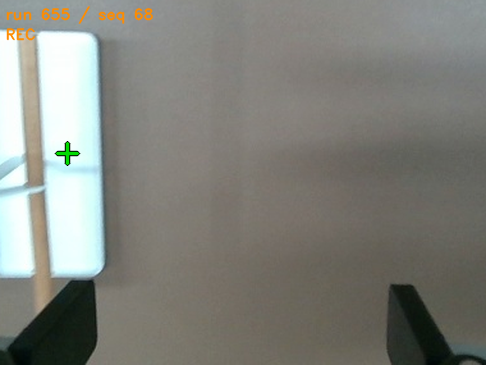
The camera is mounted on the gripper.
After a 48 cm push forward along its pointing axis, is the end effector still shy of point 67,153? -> No.
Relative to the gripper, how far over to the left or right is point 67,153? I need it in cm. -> left 18.9
